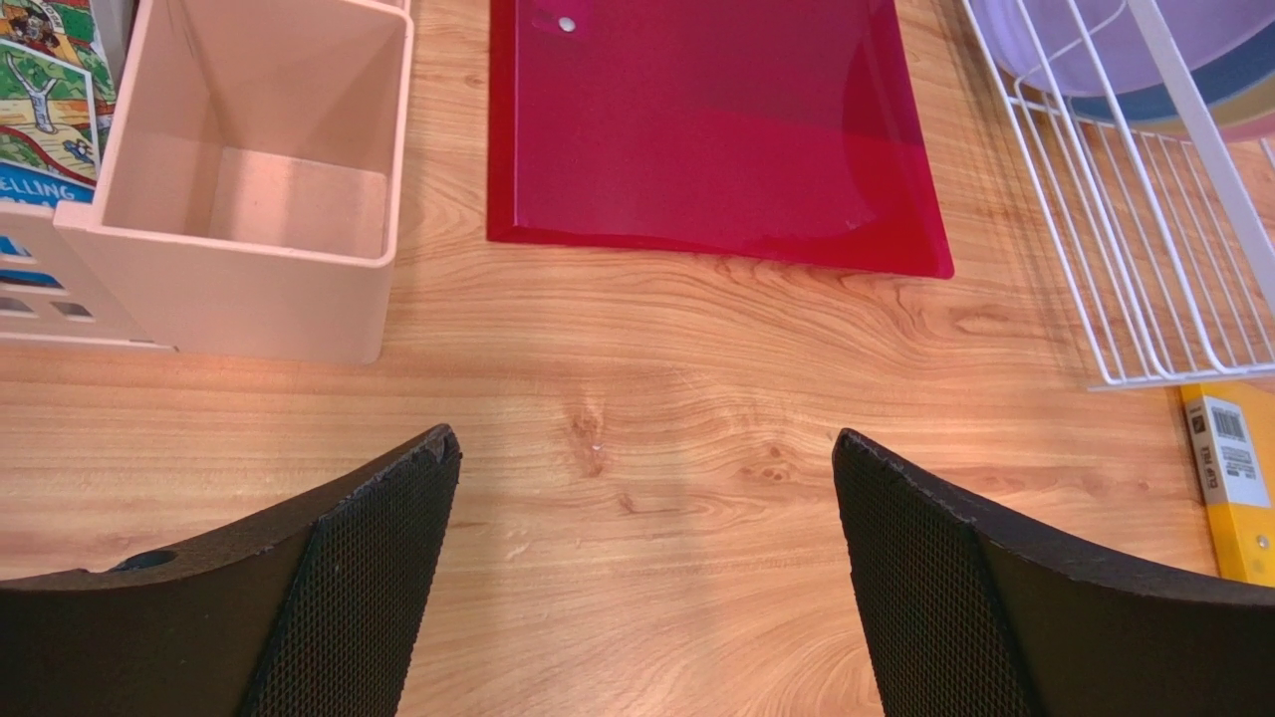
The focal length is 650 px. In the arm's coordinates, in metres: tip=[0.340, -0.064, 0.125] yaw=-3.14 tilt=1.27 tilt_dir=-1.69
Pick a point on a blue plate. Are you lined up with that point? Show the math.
Blue plate: pixel (1241, 68)
Where the gripper would land if lowered vertically: (531, 515)
Offset right in the image ≈ 0.360 m
Offset up in the image ≈ 0.255 m
Image right, in the arm's axes = (cos(yaw), sin(yaw)) = (cos(-3.14), sin(-3.14)) = (-1.000, -0.002)
Image up, in the arm's axes = (-sin(yaw), cos(yaw)) = (0.002, -1.000)
Move = offset right · image right + offset up · image up = 0.360 · (-1.000, -0.002) + 0.255 · (0.002, -1.000) = (-0.359, -0.256) m
New position = tip + move = (0.340, -0.064) + (-0.359, -0.256) = (-0.019, -0.320) m
Distance to move = √((-0.359)² + (-0.256)²) = 0.441 m
Lined up (within 0.02 m)? 0.441 ≥ 0.02, so no
